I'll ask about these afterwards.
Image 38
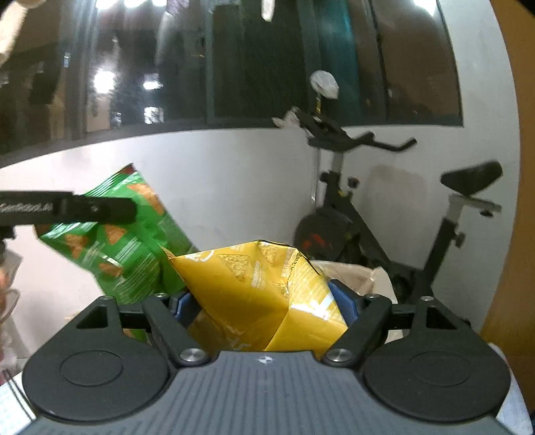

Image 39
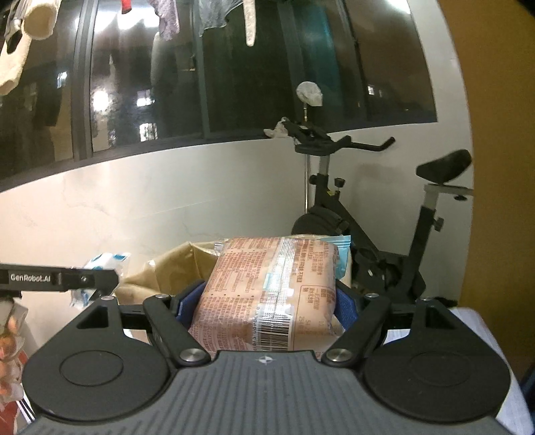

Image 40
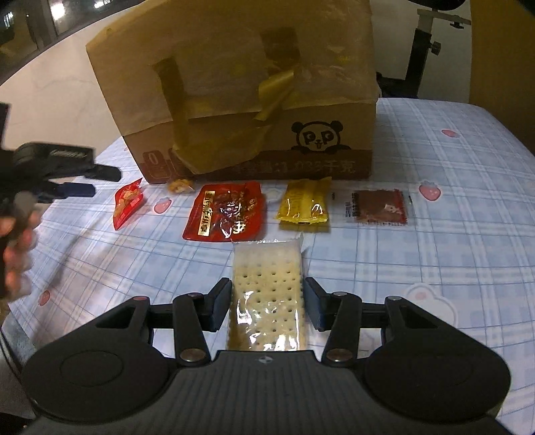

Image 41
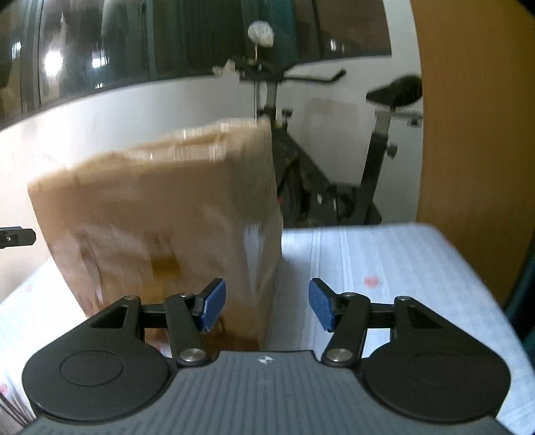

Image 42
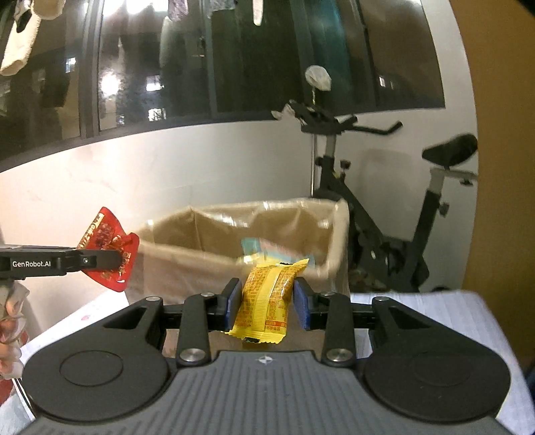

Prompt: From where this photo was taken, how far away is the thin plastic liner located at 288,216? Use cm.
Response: 38.6cm

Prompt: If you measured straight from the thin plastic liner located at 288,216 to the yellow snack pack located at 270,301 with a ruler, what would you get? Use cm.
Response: 26.6cm

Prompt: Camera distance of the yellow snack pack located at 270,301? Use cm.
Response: 12.7cm

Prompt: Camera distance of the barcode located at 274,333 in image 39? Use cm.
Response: 9.9cm

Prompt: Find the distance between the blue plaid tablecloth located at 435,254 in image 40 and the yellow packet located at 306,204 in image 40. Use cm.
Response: 11.7cm

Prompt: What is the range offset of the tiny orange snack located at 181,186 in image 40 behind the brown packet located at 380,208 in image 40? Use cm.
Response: 7.6cm

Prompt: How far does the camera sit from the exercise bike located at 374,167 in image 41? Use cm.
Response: 85.0cm

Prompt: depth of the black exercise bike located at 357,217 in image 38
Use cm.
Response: 101.6cm

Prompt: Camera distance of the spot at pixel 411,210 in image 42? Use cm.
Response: 108.3cm

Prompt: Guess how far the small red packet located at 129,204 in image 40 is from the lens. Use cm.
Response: 27.2cm

